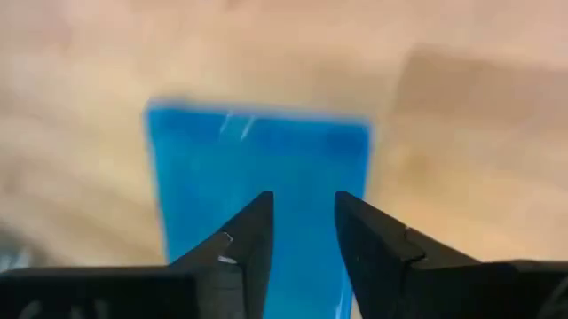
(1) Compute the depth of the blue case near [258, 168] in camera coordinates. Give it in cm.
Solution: 16.8 centimeters.
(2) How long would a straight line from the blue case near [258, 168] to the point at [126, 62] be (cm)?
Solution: 10.9 centimeters.
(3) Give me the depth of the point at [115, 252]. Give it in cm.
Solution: 25.8 centimeters.
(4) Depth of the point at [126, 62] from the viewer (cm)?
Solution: 18.1 centimeters.
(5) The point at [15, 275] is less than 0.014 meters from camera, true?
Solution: No.
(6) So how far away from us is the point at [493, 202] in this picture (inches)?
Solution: 5.0 inches.
